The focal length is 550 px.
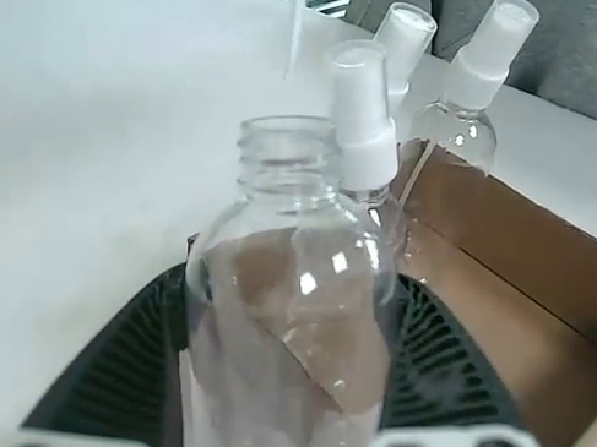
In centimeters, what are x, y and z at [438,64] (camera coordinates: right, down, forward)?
(13.6, -15.6, 53.4)

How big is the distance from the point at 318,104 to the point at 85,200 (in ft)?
0.65

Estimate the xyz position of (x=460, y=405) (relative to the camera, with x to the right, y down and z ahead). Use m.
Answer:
(0.025, 0.028, 0.087)

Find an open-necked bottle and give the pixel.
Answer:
(288, 273)

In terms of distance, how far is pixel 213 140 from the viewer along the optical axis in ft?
1.24

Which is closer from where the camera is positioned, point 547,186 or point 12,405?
point 12,405

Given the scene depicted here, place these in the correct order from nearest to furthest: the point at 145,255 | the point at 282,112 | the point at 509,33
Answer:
the point at 509,33 → the point at 145,255 → the point at 282,112

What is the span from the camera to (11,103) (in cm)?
37.1

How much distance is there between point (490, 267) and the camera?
30.8 centimetres

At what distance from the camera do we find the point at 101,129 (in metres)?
0.37

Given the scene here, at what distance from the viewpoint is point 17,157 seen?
0.33 meters

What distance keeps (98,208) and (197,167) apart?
69mm

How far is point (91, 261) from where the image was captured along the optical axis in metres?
0.28

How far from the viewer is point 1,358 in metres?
0.24

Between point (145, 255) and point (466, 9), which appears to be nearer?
point (145, 255)

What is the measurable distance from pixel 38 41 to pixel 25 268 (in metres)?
0.25

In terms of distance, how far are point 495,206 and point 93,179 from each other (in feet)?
0.75

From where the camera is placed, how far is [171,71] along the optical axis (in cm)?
43.7
